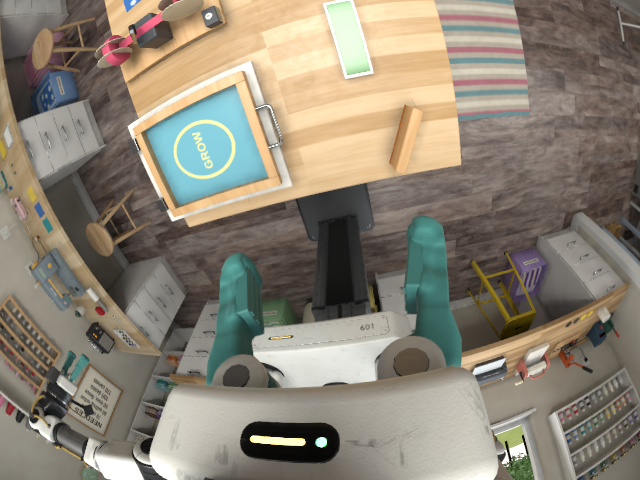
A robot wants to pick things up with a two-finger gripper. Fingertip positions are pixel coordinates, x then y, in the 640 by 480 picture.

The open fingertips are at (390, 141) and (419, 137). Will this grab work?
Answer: Yes

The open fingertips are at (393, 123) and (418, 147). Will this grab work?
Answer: Yes

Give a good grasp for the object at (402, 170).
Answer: [[389, 140], [421, 137]]

